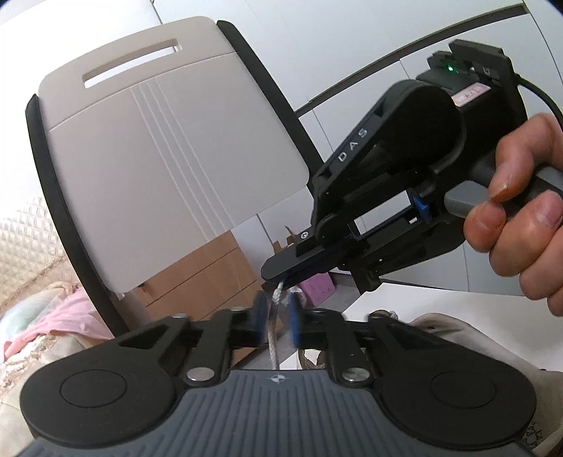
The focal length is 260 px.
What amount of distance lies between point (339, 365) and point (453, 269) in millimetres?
780

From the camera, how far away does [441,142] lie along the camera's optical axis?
100mm

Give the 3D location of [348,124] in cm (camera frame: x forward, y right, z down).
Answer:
(70.0, 21.0, -32.5)

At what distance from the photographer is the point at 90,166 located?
9.67 inches

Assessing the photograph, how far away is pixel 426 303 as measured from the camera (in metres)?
0.28

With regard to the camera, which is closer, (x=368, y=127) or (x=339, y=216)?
(x=368, y=127)

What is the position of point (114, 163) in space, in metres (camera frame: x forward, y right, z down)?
(0.258, -0.189, -0.084)

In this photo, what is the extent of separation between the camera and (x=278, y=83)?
81.1cm

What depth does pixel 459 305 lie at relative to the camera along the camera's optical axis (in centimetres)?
24.3

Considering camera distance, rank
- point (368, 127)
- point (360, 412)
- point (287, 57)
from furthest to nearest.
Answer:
point (287, 57) > point (368, 127) > point (360, 412)

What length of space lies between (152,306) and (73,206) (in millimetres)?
643

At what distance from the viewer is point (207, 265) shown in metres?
0.89

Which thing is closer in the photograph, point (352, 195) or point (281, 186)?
point (352, 195)

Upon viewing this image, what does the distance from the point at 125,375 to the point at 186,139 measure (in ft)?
0.97

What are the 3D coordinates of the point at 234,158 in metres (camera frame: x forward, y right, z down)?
(0.315, -0.052, -0.096)

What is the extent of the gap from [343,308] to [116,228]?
971mm

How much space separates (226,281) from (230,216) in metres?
0.66

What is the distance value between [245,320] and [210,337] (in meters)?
0.03

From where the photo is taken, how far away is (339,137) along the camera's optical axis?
2.476 feet

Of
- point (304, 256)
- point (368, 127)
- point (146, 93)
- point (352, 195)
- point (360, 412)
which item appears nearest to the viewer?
point (360, 412)

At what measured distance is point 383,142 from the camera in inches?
4.05

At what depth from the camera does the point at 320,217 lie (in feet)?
0.46

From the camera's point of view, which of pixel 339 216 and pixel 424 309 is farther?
pixel 424 309
